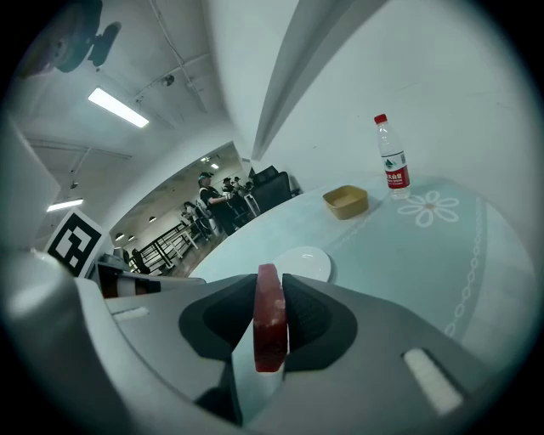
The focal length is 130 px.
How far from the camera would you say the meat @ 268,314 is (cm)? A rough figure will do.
Depth: 8 centimetres.
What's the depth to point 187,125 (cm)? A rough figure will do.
It's about 240 centimetres away.
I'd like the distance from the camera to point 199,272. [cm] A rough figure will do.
It's 48 centimetres away.
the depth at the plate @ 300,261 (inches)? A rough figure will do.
11 inches from the camera.
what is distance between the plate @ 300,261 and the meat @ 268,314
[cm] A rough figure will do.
It comes to 21 centimetres.
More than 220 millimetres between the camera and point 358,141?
Yes.
